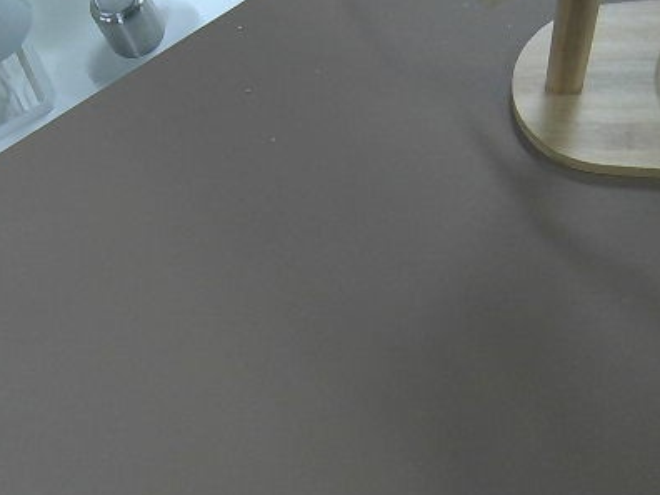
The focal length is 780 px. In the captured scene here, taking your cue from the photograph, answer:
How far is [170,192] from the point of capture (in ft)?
1.853

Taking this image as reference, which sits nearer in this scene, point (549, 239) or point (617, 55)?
point (549, 239)

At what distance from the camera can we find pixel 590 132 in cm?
51.8

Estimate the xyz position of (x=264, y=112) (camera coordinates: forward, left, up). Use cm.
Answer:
(58.2, 4.9, 9.9)

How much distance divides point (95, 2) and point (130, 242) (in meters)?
0.298

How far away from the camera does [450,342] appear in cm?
48.0

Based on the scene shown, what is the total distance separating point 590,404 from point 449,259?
124 millimetres

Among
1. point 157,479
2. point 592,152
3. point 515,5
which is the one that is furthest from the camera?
point 515,5

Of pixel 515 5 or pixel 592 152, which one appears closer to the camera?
pixel 592 152

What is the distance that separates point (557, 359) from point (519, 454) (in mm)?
62

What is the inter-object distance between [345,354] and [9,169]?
0.311m

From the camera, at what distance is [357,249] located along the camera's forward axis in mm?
519

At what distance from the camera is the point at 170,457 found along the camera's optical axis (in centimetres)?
47.7

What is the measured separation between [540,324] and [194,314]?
224mm

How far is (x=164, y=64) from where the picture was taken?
619 millimetres

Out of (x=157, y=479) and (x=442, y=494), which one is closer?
(x=442, y=494)

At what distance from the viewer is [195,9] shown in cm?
77.7

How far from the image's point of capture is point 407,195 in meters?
0.530

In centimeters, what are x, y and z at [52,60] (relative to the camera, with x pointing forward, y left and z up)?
(78.4, 27.8, 18.6)

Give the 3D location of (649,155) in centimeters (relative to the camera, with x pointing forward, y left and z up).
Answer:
(50.4, -20.2, 5.7)

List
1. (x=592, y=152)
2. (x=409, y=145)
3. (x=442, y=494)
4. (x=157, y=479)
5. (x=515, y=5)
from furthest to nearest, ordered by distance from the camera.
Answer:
(x=515, y=5)
(x=409, y=145)
(x=592, y=152)
(x=157, y=479)
(x=442, y=494)

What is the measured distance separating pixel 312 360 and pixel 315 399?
0.083ft

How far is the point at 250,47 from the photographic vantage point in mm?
611
